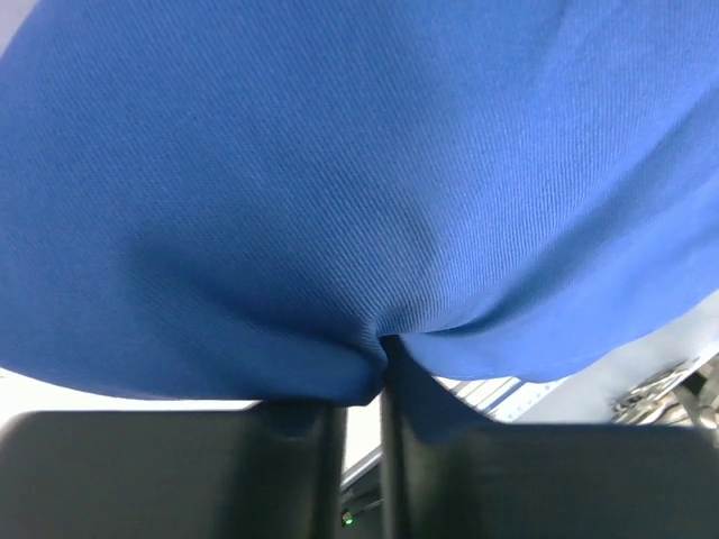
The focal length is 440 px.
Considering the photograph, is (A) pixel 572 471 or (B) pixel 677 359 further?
(B) pixel 677 359

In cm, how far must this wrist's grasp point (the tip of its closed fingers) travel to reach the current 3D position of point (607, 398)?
51.5

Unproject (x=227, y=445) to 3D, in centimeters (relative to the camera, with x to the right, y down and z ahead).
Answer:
(-1.1, 1.3, 3.4)

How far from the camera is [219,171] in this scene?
8.2cm

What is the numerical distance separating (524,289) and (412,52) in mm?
75

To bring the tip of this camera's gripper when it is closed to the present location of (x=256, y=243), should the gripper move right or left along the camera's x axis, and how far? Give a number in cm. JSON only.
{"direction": "left", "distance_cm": 2.1}

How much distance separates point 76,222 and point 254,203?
0.032 m

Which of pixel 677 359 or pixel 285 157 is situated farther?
pixel 677 359

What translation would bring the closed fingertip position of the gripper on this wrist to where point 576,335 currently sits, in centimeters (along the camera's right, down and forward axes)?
(8.0, 0.3, 1.5)

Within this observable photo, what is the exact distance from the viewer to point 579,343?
0.169 metres

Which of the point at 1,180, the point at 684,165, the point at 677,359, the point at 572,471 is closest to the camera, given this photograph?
the point at 572,471

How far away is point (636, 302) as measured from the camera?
0.166 metres

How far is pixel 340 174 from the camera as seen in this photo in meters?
0.086

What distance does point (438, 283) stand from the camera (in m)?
0.105

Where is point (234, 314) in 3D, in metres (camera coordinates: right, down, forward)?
(-0.028, 0.009, 0.091)

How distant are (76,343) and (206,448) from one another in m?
0.072

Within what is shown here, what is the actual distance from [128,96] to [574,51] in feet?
0.289

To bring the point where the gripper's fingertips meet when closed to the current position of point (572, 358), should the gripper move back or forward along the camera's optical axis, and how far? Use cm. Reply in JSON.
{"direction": "forward", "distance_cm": 2.8}

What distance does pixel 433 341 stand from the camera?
0.445 ft

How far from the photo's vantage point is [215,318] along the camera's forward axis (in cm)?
8.9

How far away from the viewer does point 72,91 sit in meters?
0.074

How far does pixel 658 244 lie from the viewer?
0.145 metres

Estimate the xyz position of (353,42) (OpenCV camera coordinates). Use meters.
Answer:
(-0.002, -0.041, 0.077)

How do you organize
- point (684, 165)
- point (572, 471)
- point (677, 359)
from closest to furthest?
1. point (572, 471)
2. point (684, 165)
3. point (677, 359)

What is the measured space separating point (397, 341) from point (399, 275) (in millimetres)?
31

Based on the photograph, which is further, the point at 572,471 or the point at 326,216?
the point at 326,216
